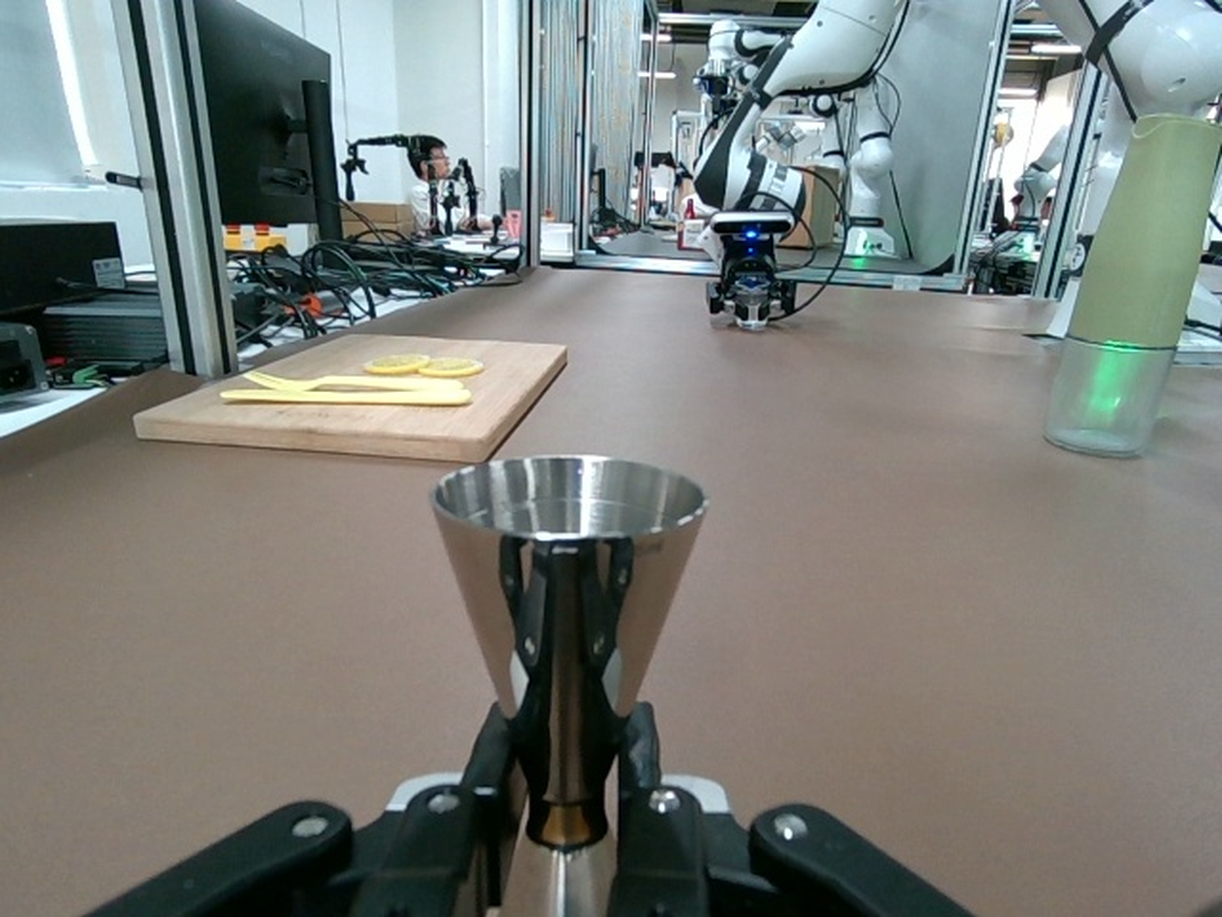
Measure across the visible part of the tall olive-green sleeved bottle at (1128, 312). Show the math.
Physical span ≈ 23.3 cm
Endpoints: (1090, 452), (1183, 117)
Span in the image = sqrt((1183 - 1090)^2 + (452 - 117)^2) = 348 px
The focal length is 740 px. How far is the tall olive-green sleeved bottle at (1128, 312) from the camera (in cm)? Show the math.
Distance = focal length * physical span / span in the image = 740 * 23.3 / 348 = 49.5 cm
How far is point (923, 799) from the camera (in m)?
0.220
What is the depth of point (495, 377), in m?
0.627
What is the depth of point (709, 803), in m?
0.139
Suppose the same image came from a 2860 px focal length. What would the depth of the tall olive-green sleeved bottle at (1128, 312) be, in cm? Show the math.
Distance = focal length * physical span / span in the image = 2860 * 23.3 / 348 = 191.5 cm
